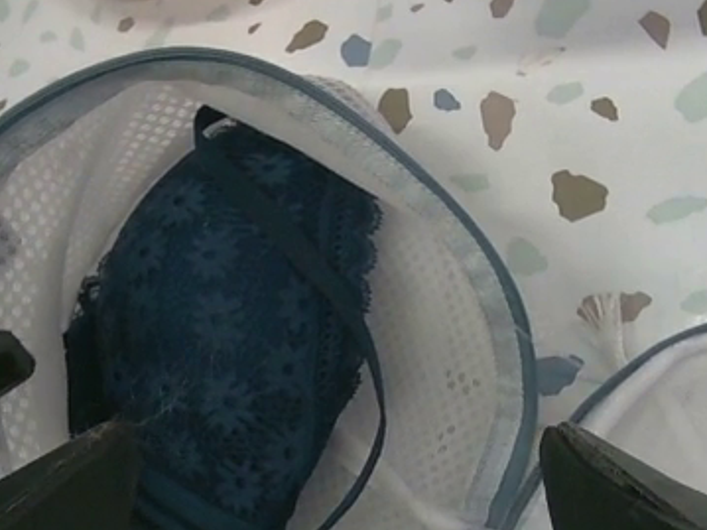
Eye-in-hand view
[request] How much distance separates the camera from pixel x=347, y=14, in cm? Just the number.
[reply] 31.1
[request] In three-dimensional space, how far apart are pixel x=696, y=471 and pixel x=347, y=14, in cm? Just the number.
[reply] 20.8
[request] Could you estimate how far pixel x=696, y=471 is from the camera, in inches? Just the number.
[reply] 8.3
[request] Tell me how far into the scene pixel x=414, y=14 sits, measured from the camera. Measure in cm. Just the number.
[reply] 29.6
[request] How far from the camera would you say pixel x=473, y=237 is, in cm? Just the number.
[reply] 20.6
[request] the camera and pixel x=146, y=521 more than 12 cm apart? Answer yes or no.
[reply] yes
